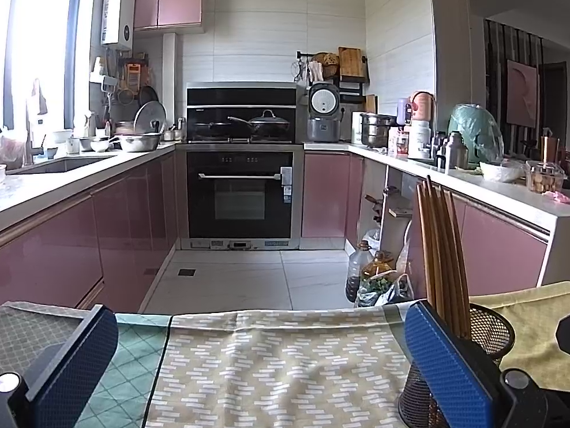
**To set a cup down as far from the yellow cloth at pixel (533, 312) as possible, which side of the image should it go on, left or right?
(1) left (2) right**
1

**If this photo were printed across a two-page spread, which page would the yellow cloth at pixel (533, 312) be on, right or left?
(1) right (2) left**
1

